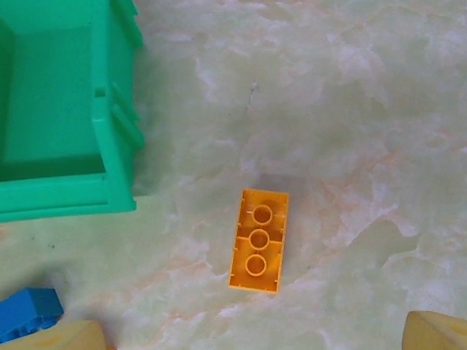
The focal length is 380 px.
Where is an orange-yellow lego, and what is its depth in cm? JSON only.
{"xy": [260, 226], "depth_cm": 24.6}
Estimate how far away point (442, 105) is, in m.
0.284
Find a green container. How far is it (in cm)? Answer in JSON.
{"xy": [35, 36], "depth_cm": 31.5}
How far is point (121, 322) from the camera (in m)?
0.253
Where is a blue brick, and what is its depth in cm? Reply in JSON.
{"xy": [33, 309], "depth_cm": 22.8}
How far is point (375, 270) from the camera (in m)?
0.254
